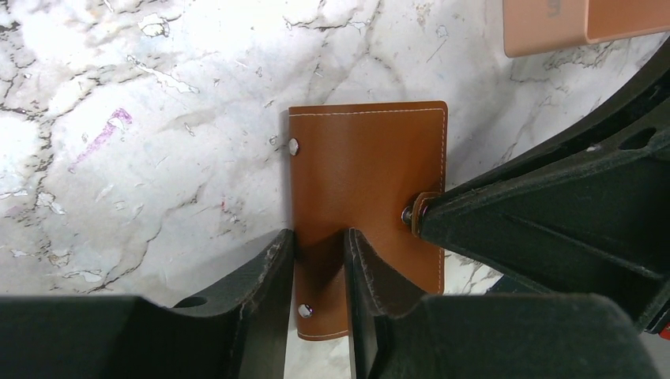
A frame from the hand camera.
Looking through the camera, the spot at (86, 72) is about 11 centimetres away.
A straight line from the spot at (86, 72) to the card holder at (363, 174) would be 11 centimetres long.
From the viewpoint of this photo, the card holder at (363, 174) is 15 centimetres away.
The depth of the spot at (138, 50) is 11 centimetres.
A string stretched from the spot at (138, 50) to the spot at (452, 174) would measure 16 centimetres.
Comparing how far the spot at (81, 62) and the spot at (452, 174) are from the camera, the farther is the spot at (452, 174).
